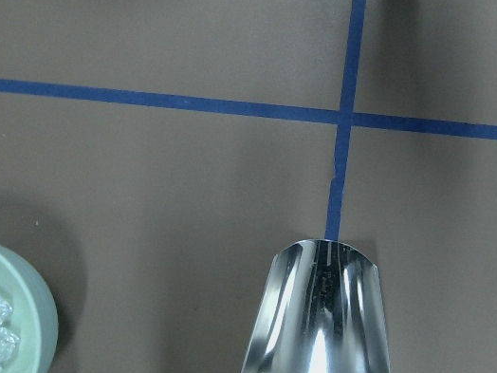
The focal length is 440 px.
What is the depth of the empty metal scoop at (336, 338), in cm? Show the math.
Physical span: about 9.3 cm
Edges: (250, 338), (386, 338)
Span in pixels = 386 - 250 = 136 px
Depth = focal length * physical span / span in pixels = 440 * 9.3 / 136 = 30.1 cm
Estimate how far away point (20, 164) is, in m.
0.34
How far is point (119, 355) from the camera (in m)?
0.33
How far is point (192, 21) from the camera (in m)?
0.33
